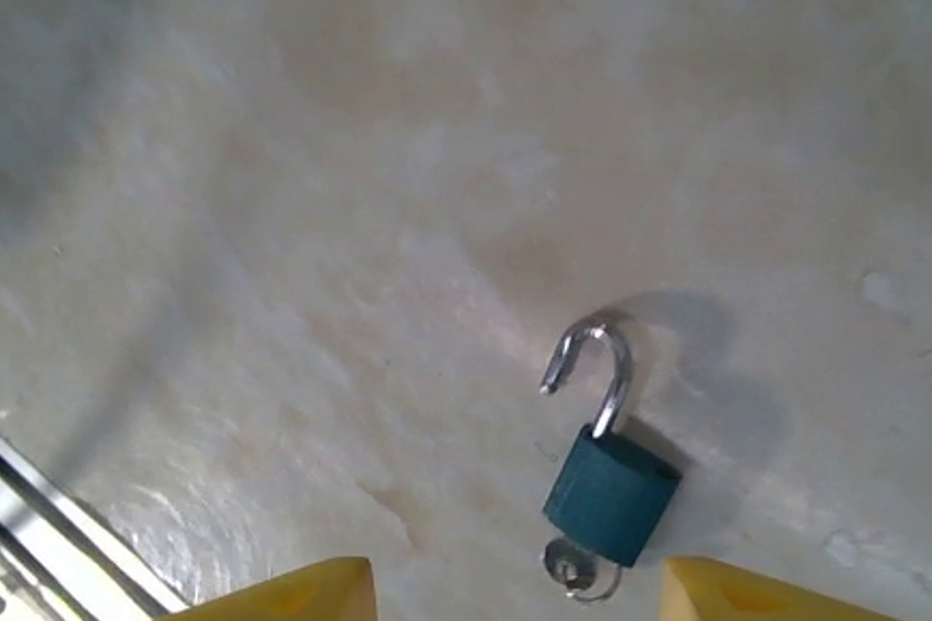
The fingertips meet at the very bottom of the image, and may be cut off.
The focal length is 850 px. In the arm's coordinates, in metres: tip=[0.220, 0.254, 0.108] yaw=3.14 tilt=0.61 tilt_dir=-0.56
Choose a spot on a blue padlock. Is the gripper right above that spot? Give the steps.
Blue padlock: at (610, 490)
Going straight down, the gripper lands at: (755, 387)
Error right in the image ≈ -0.028 m
Error up in the image ≈ -0.025 m
Image right, in the arm's axes = (cos(yaw), sin(yaw)) = (cos(3.14), sin(3.14)) = (-1.000, 0.002)
Image up, in the arm's axes = (-sin(yaw), cos(yaw)) = (-0.002, -1.000)
Move = error right · image right + error up · image up = -0.028 · (-1.000, 0.002) + (-0.025) · (-0.002, -1.000) = (0.028, 0.025) m
Goal = tip + move = (0.220, 0.254) + (0.028, 0.025) = (0.248, 0.279) m
Length of the move = √(0.028² + 0.025²) = 0.038 m
Lined up (within 0.02 m)? 0.038 ≥ 0.02, so no
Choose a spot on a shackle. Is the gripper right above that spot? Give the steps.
Shackle: at (600, 364)
Going straight down, the gripper lands at: (755, 387)
Error right in the image ≈ -0.035 m
Error up in the image ≈ 0.001 m
Image right, in the arm's axes = (cos(yaw), sin(yaw)) = (cos(3.14), sin(3.14)) = (-1.000, 0.002)
Image up, in the arm's axes = (-sin(yaw), cos(yaw)) = (-0.002, -1.000)
Move = error right · image right + error up · image up = -0.035 · (-1.000, 0.002) + 0.001 · (-0.002, -1.000) = (0.035, -0.001) m
Goal = tip + move = (0.220, 0.254) + (0.035, -0.001) = (0.255, 0.253) m
Length of the move = √(0.035² + (-0.001)²) = 0.035 m
Lined up (within 0.02 m)? 0.035 ≥ 0.02, so no
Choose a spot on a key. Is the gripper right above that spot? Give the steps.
Key: at (572, 568)
Going straight down, the gripper lands at: (755, 387)
Error right in the image ≈ -0.042 m
Error up in the image ≈ -0.051 m
Image right, in the arm's axes = (cos(yaw), sin(yaw)) = (cos(3.14), sin(3.14)) = (-1.000, 0.002)
Image up, in the arm's axes = (-sin(yaw), cos(yaw)) = (-0.002, -1.000)
Move = error right · image right + error up · image up = -0.042 · (-1.000, 0.002) + (-0.051) · (-0.002, -1.000) = (0.042, 0.051) m
Goal = tip + move = (0.220, 0.254) + (0.042, 0.051) = (0.262, 0.305) m
Length of the move = √(0.042² + 0.051²) = 0.066 m
Lined up (within 0.02 m)? 0.066 ≥ 0.02, so no
